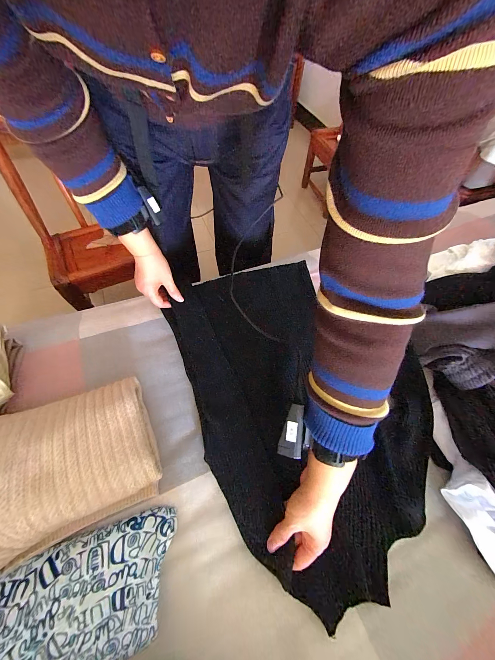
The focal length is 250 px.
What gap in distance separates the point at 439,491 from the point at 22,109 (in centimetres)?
74.9

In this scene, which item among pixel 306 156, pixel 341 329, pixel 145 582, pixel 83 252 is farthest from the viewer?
pixel 306 156

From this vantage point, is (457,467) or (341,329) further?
(457,467)

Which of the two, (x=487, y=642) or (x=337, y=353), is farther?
(x=487, y=642)

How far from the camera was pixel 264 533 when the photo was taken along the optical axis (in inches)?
13.64

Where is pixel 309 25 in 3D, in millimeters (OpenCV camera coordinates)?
(37, -183, 152)

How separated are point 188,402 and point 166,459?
0.091m

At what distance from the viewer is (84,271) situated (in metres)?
0.840

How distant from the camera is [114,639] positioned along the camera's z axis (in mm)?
275

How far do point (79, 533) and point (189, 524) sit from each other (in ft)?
0.464

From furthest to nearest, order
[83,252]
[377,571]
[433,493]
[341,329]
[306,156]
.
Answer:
[306,156] > [83,252] > [433,493] > [377,571] > [341,329]

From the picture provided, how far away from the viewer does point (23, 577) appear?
0.989 feet

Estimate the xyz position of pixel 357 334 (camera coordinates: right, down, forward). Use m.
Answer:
(0.108, 0.004, 0.249)

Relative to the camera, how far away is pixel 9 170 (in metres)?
0.738

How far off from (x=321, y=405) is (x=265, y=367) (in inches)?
8.32

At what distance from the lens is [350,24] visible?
139mm

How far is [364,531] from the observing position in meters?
0.361

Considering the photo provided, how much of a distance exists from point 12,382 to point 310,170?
65.28 inches

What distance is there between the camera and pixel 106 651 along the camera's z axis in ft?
0.888

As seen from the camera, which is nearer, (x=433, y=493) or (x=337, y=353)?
(x=337, y=353)

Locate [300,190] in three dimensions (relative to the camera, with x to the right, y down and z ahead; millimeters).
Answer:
(335, -879, 1591)

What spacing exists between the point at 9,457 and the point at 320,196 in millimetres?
1686

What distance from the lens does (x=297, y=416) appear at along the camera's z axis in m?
0.318
